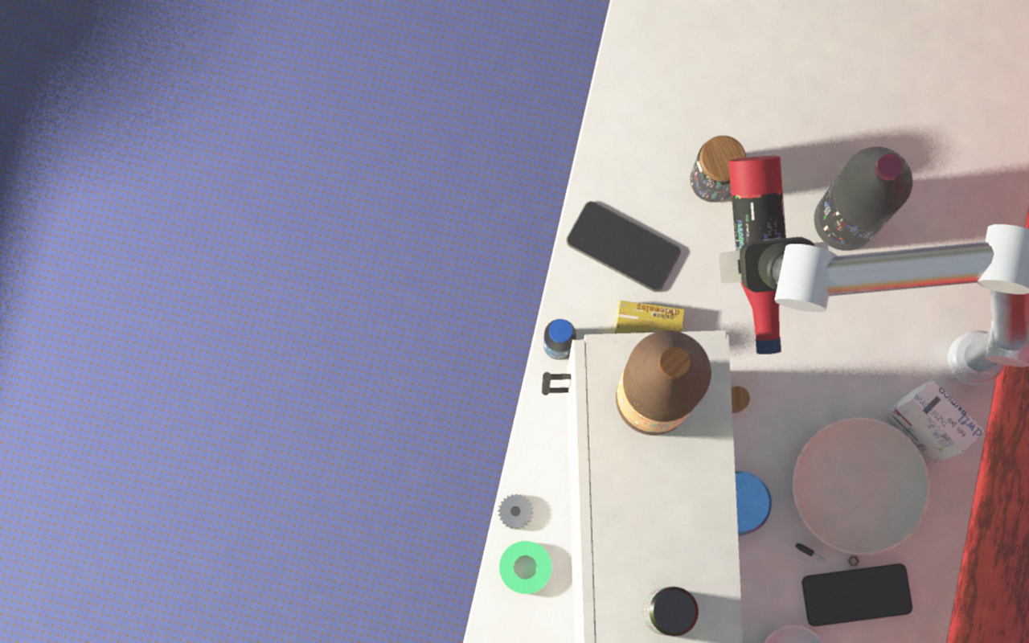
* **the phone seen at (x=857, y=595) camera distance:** 245 cm
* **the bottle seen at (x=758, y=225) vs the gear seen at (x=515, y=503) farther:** The gear
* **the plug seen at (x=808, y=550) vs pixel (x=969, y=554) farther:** Pixel (x=969, y=554)
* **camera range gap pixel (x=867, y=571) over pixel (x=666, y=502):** 33 cm
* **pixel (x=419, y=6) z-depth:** 352 cm
